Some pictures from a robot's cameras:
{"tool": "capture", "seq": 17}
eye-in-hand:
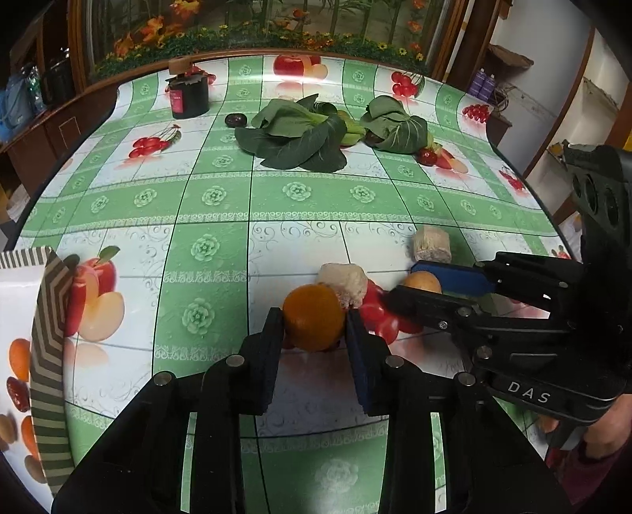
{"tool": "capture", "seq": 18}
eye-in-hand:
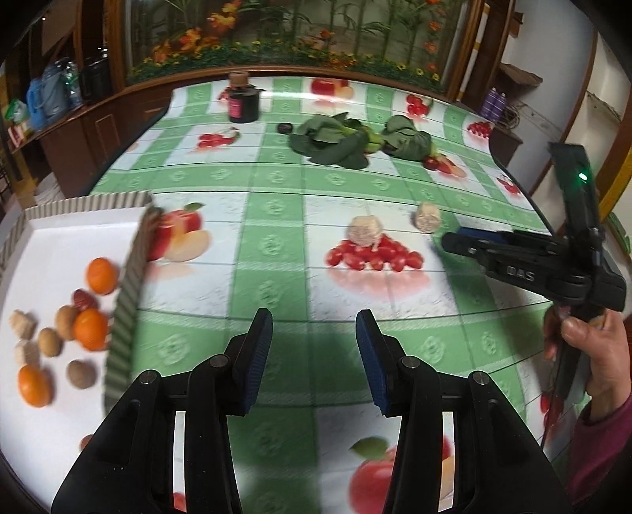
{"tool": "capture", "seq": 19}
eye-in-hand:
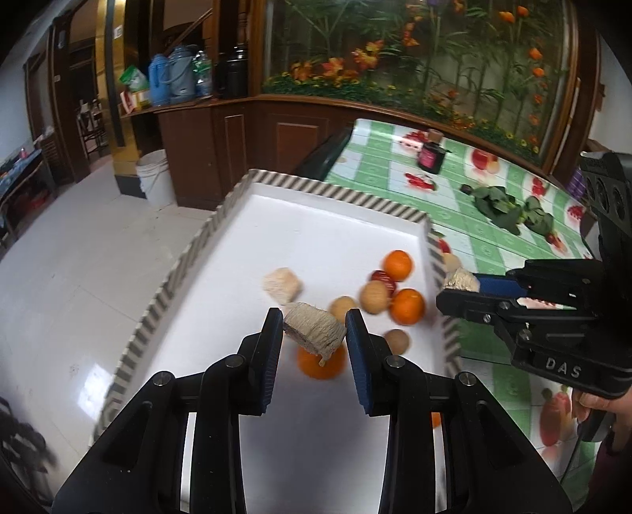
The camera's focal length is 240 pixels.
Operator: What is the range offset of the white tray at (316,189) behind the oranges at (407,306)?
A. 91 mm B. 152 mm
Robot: A
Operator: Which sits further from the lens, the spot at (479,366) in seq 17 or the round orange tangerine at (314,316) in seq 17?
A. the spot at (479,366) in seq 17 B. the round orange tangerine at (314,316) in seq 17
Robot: B
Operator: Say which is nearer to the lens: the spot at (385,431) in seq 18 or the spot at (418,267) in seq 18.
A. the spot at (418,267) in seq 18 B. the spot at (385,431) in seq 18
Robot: B
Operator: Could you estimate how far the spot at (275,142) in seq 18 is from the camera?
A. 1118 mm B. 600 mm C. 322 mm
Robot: C
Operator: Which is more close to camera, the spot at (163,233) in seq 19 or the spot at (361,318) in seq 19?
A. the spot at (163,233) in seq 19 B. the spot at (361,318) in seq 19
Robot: B
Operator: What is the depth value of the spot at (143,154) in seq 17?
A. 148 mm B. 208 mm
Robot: B
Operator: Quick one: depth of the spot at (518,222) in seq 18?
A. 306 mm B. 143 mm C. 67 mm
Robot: A
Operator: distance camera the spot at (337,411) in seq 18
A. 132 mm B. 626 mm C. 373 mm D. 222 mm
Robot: A
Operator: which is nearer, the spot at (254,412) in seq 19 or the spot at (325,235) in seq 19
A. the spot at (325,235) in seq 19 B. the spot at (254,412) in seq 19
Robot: B
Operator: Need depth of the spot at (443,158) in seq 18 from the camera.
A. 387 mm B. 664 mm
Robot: A
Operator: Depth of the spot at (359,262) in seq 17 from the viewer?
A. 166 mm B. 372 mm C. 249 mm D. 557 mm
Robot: A
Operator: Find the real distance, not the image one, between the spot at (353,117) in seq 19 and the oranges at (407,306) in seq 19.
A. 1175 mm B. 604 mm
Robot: A
